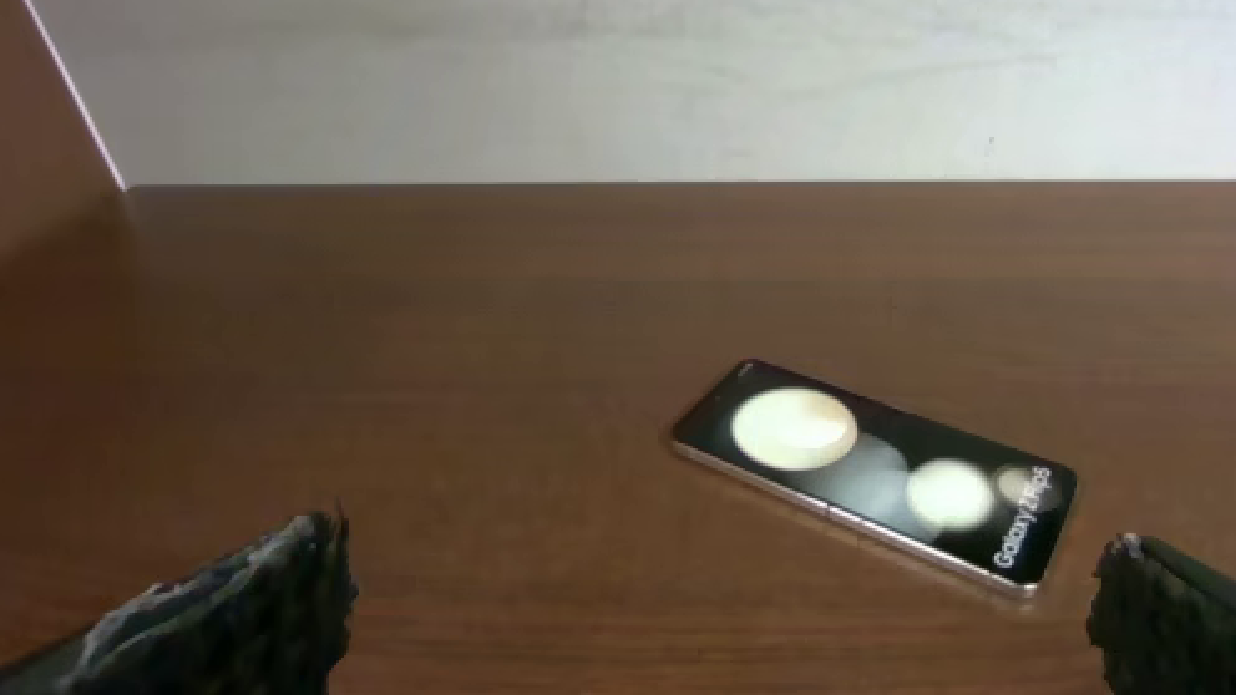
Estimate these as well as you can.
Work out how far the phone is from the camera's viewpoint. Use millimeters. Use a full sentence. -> From where the picture was taken, the phone is about 338 millimetres away.
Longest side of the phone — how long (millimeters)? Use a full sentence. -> Along its longest axis, the phone measures 171 millimetres.
